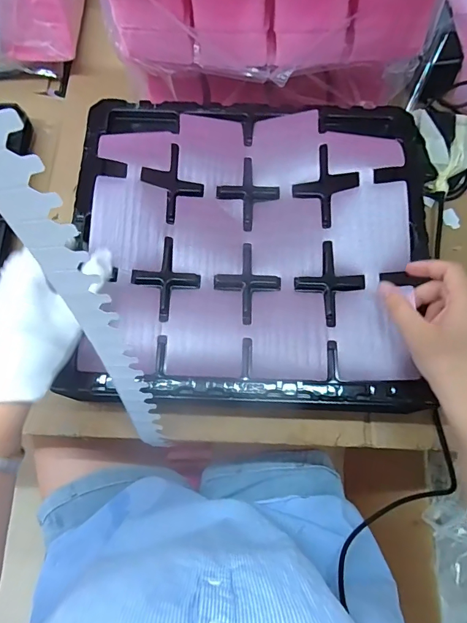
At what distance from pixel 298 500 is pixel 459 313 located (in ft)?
1.012

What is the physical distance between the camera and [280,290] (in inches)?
16.69

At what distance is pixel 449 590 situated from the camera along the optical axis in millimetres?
655

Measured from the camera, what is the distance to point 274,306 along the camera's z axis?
41.8 centimetres

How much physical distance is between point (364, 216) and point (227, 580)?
13.94 inches

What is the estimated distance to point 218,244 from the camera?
438 mm

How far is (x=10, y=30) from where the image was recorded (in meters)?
0.517

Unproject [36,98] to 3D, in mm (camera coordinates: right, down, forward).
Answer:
(-278, -299, 584)

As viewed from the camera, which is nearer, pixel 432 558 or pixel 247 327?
pixel 247 327

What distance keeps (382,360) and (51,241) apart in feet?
1.008

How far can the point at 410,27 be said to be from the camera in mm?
428

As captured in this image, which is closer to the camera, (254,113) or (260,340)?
(260,340)

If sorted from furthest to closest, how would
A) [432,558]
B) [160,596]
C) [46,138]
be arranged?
1. [432,558]
2. [46,138]
3. [160,596]

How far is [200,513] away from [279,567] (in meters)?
0.164

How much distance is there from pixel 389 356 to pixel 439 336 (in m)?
0.056

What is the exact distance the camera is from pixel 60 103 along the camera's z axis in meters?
0.589

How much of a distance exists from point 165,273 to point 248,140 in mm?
183

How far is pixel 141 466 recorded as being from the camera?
588 millimetres

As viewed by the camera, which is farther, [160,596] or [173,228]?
[173,228]

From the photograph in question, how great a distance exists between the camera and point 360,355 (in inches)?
15.70

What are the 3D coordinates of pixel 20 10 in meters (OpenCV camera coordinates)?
(-0.254, -0.357, 0.495)

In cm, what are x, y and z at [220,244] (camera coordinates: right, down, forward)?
(-1.4, -7.0, 43.8)

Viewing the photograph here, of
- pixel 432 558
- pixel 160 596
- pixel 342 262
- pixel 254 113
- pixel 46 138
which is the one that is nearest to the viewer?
pixel 160 596
